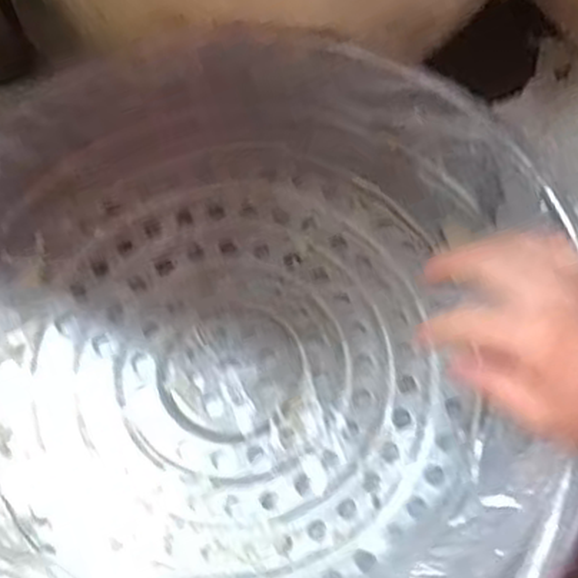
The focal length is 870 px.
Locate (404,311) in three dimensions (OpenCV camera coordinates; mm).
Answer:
(76, 15, 571)

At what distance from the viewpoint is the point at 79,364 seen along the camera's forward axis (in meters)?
0.557

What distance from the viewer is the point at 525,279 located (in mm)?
406

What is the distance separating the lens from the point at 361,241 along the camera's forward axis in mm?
587

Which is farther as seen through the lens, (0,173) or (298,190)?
(298,190)

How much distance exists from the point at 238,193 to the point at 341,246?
80 mm

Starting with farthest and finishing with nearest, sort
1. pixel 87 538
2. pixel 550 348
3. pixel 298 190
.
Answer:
pixel 298 190 > pixel 87 538 > pixel 550 348

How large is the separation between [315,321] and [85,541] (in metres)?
0.197

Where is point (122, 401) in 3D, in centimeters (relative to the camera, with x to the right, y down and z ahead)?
(-10.6, 7.2, 55.1)

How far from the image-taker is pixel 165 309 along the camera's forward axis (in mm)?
564

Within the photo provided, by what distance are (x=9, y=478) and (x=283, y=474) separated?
17.1cm

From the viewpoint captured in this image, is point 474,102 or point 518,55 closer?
point 474,102

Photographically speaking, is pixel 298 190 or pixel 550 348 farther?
pixel 298 190

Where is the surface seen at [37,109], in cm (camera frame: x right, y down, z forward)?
(-15.9, -11.4, 55.4)

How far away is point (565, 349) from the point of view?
1.276 feet

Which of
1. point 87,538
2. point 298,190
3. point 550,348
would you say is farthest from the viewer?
point 298,190

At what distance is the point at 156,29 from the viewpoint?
0.562 meters

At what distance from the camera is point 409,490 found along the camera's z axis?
531 mm

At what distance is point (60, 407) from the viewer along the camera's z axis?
1.806ft

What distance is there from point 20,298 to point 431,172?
28.9 cm

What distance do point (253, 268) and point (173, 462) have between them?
5.36 inches

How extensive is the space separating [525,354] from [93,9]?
0.363 meters

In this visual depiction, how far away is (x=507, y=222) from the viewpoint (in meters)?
0.563
